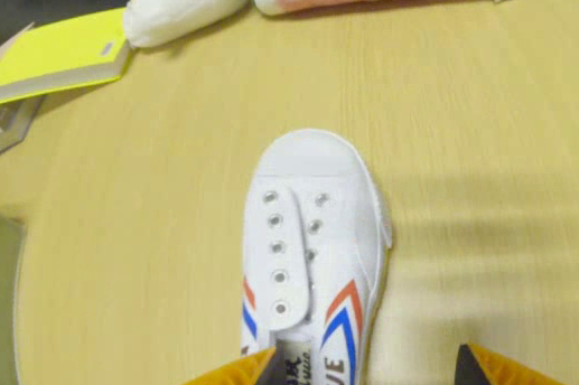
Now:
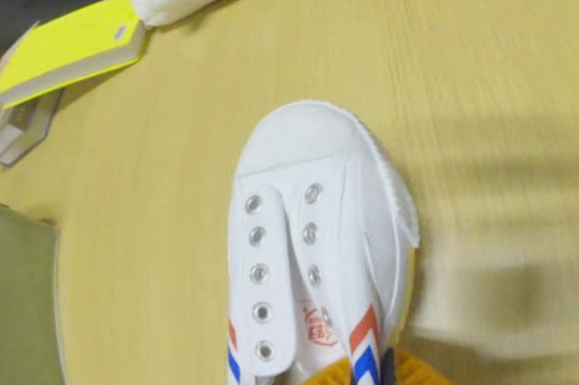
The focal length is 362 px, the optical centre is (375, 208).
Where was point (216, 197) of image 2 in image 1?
[180, 214]
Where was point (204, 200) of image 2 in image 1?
[166, 218]
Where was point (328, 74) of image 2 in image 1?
[288, 112]
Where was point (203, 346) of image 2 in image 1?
[153, 351]
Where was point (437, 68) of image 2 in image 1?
[383, 114]
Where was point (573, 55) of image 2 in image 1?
[510, 105]
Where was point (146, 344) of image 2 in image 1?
[101, 345]
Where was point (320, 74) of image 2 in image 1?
[281, 112]
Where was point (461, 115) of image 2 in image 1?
[399, 158]
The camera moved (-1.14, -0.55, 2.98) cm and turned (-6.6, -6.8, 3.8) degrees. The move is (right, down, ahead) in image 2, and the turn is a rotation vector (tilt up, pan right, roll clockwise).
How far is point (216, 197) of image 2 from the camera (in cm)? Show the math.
Match in image 1: (180, 214)
Lens distortion: too large to triangulate
Depth by eye: about 25.5 cm
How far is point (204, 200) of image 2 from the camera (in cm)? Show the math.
Match in image 1: (166, 218)
Lens distortion: too large to triangulate
Depth by eye: about 25.8 cm
